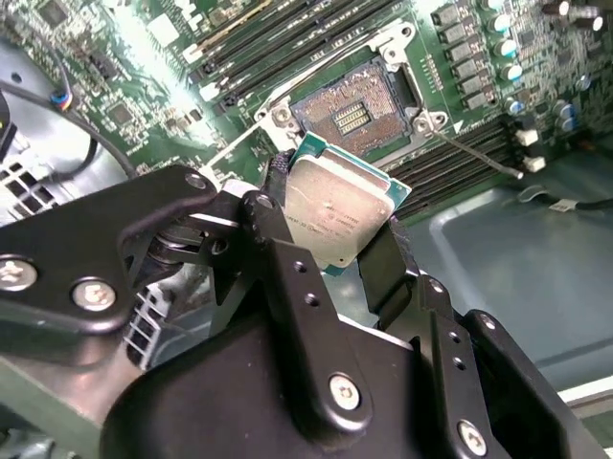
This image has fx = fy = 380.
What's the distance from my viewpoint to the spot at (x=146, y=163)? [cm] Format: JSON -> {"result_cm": 24.6}
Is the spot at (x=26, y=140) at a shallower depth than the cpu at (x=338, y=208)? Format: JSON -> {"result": false}
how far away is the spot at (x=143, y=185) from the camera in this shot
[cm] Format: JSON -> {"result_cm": 9.4}
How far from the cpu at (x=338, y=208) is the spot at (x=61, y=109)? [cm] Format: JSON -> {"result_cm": 17.2}
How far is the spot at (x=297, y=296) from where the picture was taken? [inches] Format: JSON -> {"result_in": 3.1}
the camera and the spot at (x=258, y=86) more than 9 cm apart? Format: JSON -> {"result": true}
